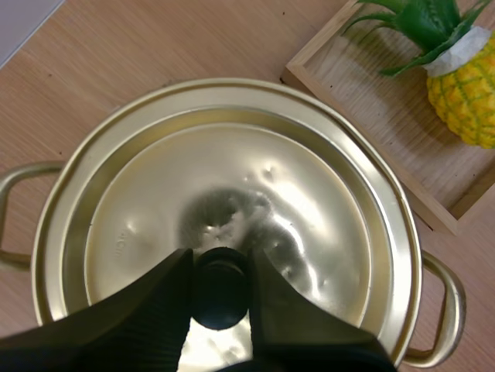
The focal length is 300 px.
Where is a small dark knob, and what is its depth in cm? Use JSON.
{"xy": [220, 289], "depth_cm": 11.2}
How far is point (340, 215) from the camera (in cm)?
14.1
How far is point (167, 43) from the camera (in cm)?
21.3
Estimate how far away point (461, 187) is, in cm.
21.3
